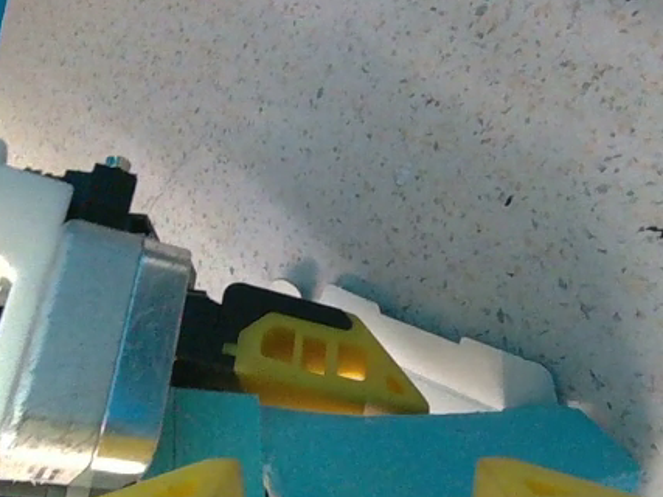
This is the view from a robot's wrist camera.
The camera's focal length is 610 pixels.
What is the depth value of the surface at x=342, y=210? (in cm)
Roughly 27.9 centimeters.
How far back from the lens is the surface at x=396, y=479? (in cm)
The camera is 14.1 centimeters from the surface at x=396, y=479.
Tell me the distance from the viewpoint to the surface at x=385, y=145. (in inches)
Somewhere near 10.4 inches.
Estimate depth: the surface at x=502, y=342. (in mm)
About 226 millimeters.
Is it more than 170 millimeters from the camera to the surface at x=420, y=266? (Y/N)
Y
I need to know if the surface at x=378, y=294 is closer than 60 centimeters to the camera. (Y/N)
Y
